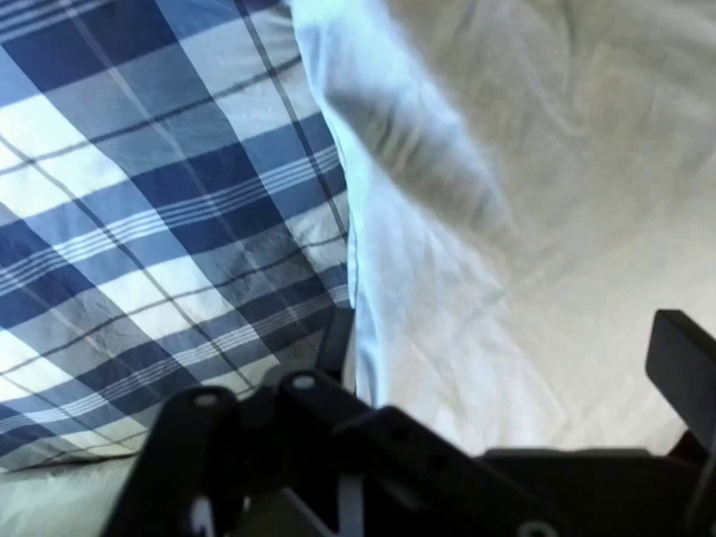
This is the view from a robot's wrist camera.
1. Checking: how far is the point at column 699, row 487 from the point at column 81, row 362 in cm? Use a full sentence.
The actual distance between the point at column 699, row 487 and the point at column 81, row 362 is close to 109.3 centimeters.
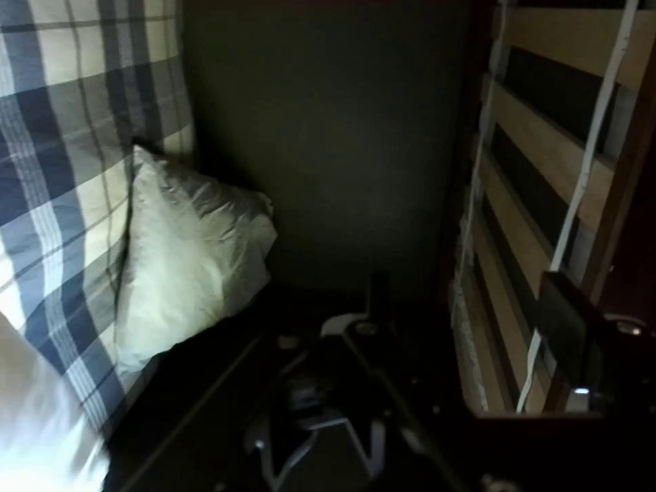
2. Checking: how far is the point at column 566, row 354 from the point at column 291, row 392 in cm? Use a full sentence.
The actual distance between the point at column 566, row 354 and the point at column 291, row 392 is close to 8.1 centimeters.
